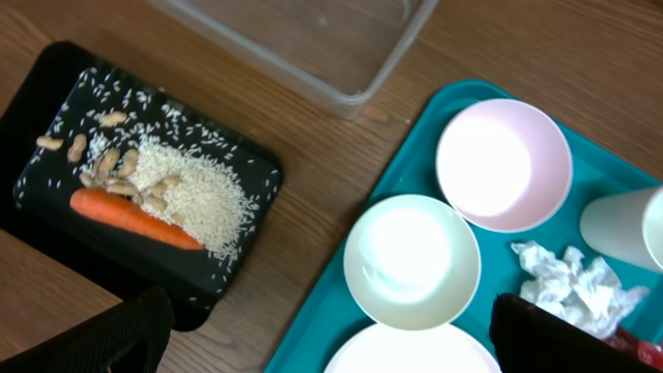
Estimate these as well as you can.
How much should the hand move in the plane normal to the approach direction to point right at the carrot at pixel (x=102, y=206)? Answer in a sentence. The alignment correction needed for the carrot at pixel (x=102, y=206) in the end effector's frame is 224 mm to the left and 88 mm down.
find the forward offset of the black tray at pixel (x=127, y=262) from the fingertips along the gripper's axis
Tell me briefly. 205 mm ahead.
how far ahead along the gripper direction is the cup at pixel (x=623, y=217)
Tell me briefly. 167 mm ahead.
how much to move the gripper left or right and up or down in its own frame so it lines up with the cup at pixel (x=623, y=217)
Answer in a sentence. The sideways and vertical offset from the gripper's axis to the cup at pixel (x=623, y=217) is 241 mm to the right and 72 mm down.
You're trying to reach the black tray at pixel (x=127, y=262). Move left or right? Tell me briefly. Left, that's it.
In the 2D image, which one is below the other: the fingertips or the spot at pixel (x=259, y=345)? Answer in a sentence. In the 2D image, the spot at pixel (x=259, y=345) is below the fingertips.
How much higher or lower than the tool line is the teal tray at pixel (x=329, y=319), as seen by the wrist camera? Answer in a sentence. That's 197 mm down, gripper frame.
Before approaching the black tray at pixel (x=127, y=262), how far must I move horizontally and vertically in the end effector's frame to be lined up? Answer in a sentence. The gripper should go 212 mm to the left and 151 mm down.
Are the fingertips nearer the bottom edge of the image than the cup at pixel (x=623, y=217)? Yes.
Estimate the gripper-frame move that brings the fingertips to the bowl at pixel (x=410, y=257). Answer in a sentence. Using the gripper's own axes, the move from the fingertips to the bowl at pixel (x=410, y=257) is 76 mm to the right, 135 mm down and 195 mm forward.
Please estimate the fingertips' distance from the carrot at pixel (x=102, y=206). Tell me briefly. 321 mm, roughly.
